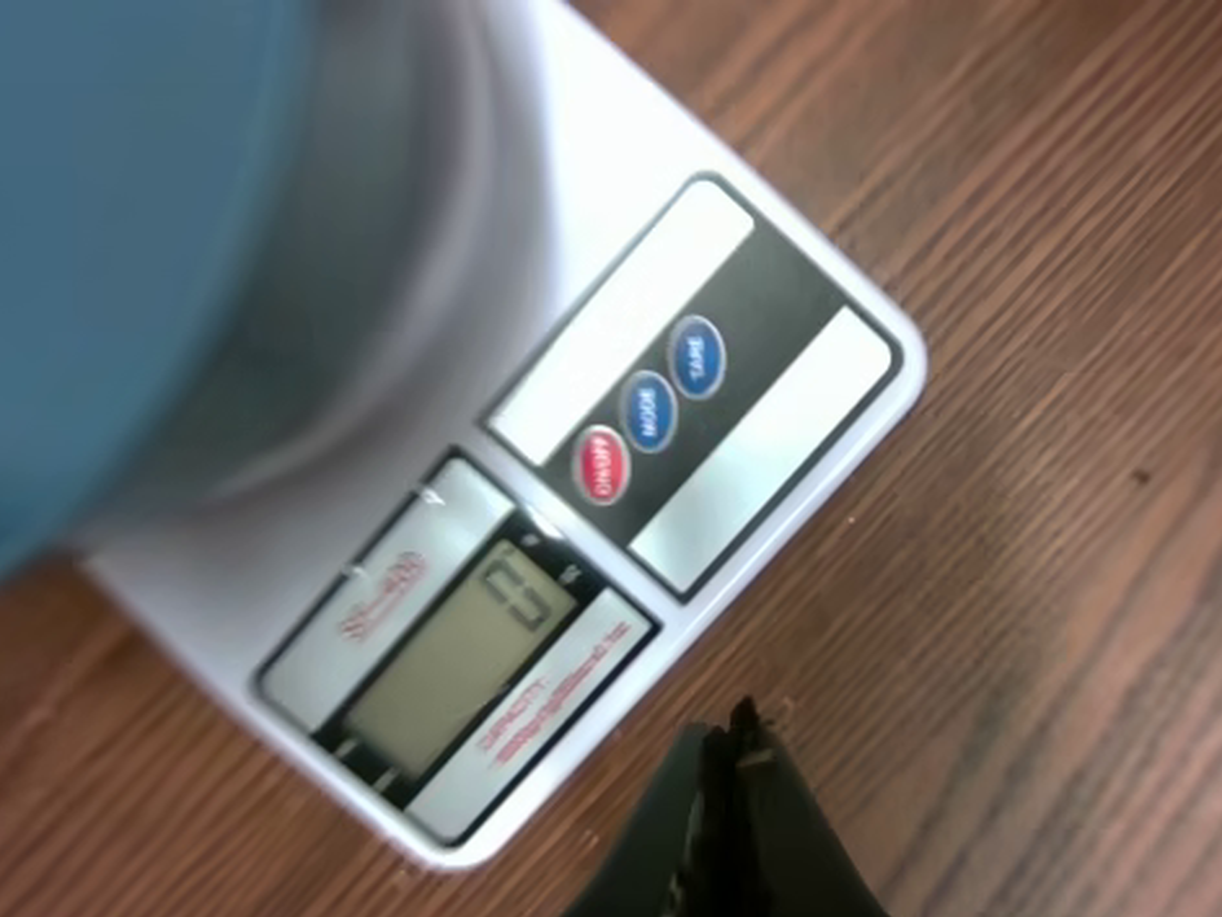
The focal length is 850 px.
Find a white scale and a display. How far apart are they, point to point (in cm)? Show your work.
White scale: at (433, 604), depth ≈ 17.0 cm
Display: at (485, 630), depth ≈ 17.1 cm
Gap across the image ≈ 1.2 cm
Depth gap = 17.1 - 17.0 = 0.1 cm
Distance = √(gap across the image² + depth gap²) = √(1.2² + 0.1²) = 1.2 cm
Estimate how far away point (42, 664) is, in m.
0.198
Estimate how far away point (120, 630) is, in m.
0.196
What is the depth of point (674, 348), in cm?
16.5
